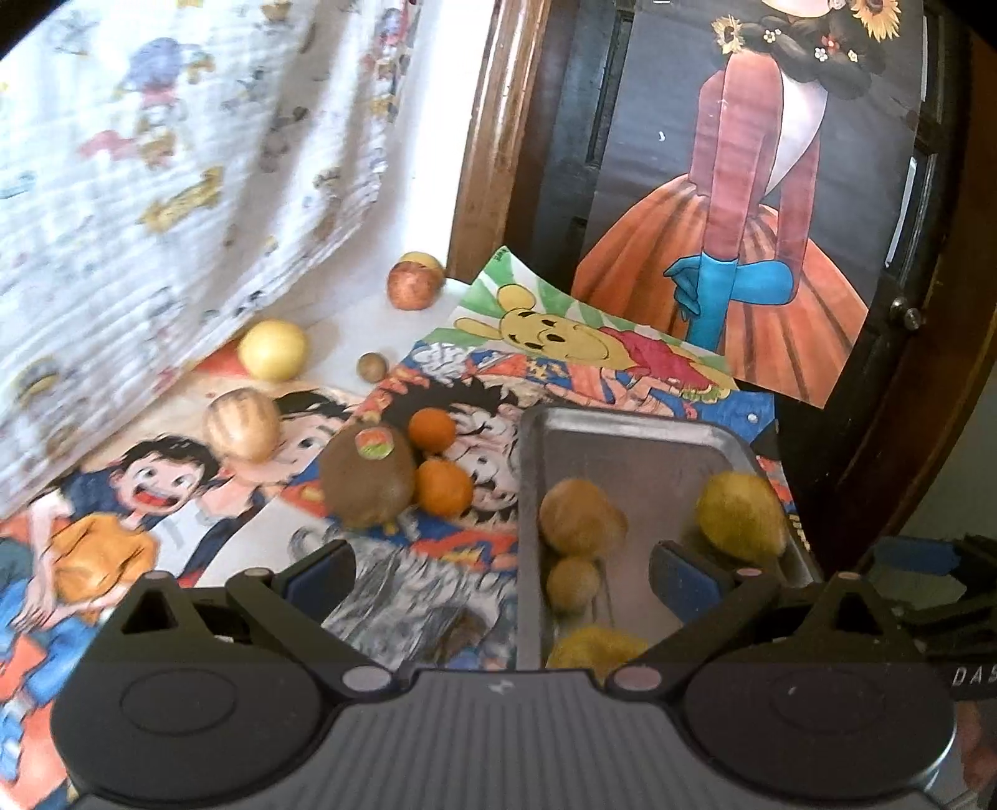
Operator: How much is the width of the brown kiwi (inches)? Round it. Just the number.
Robot: 2
Operator: Give me the range from the camera to the brown kiwi. Answer in inches. Round it. Just the number.
Robot: 9
Operator: Compute the depth of the hanging cloth in camera coordinates. Answer in inches. Round it. Just the number.
Robot: 7
Operator: Quick one: depth of the pale yellow ball-shaped fruit (inches)? Round it. Just the number.
Robot: 13
